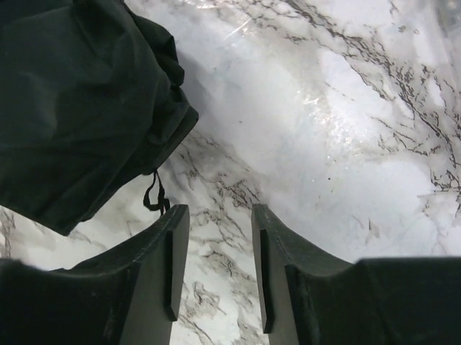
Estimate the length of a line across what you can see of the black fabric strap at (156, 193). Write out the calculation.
Actual size: about 1.8 cm
Opposite edges: (143, 199), (164, 190)
Apparent size = sqrt((164 - 143)^2 + (199 - 190)^2) = 23 px
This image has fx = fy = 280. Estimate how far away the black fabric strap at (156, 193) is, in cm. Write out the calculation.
Distance = focal length * actual size / apparent size = 280 * 1.8 / 23 = 21.9 cm
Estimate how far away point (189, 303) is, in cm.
22.9
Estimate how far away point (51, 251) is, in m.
0.23
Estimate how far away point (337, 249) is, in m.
0.20
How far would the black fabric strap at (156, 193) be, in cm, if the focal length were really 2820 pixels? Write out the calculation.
Distance = focal length * actual size / apparent size = 2820 * 1.8 / 23 = 220.7 cm
